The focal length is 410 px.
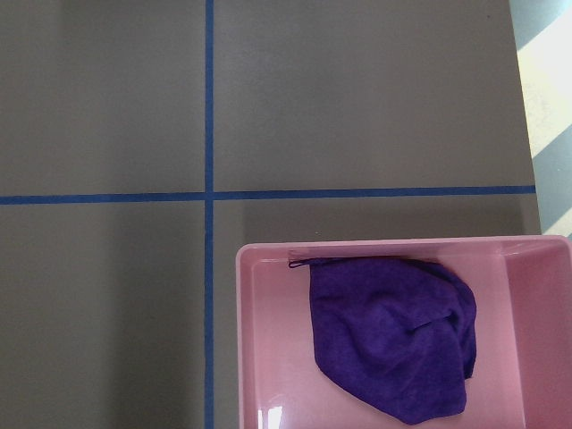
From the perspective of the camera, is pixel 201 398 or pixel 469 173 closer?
pixel 201 398

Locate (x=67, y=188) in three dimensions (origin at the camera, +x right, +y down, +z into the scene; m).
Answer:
(-0.260, -0.030, 0.489)

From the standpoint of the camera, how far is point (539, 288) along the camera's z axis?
43.9cm

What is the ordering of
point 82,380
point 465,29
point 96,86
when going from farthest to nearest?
1. point 465,29
2. point 96,86
3. point 82,380

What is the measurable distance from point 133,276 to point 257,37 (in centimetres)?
33.4

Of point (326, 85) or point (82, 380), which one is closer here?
point (82, 380)

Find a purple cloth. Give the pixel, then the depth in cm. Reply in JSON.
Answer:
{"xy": [393, 335], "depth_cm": 44.2}

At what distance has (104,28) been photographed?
524mm

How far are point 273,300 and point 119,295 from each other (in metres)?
0.175

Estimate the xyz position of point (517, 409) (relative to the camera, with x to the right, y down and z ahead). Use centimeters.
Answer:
(26.2, 22.4, 46.8)

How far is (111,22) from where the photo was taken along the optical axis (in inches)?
20.71

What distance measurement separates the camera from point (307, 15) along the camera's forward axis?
54.0 cm

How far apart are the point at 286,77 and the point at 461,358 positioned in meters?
0.391

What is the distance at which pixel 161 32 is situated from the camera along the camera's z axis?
52.7 cm

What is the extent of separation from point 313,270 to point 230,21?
33.6cm

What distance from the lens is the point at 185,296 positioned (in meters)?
0.474

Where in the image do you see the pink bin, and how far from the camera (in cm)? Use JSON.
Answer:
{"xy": [268, 268], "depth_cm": 48.0}

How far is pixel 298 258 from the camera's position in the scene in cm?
46.9

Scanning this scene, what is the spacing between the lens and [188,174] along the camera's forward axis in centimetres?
49.8
